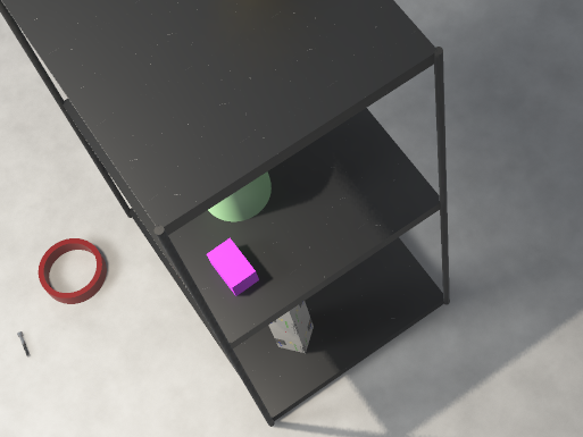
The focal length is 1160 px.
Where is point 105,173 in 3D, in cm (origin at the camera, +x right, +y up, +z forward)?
(-25.0, 6.1, 158.5)

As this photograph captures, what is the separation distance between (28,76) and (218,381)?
0.596 metres

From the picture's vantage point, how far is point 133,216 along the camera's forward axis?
1696 mm

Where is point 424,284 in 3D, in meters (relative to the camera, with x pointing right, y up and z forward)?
(0.182, -0.091, 1.593)

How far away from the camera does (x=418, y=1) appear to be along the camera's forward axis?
5.928 feet

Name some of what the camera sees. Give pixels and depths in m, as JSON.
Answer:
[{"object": "block", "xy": [233, 267], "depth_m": 1.273}]

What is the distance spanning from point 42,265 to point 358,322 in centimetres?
45.9

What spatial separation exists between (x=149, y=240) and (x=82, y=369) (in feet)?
0.666

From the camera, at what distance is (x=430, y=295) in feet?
5.199

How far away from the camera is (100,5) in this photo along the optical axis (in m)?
1.090

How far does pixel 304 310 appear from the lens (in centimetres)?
150.6

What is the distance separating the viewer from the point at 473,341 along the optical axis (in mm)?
1568

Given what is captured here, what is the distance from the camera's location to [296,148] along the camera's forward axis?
1.011 meters

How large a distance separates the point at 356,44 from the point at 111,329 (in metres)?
0.750

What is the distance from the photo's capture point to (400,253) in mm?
1616
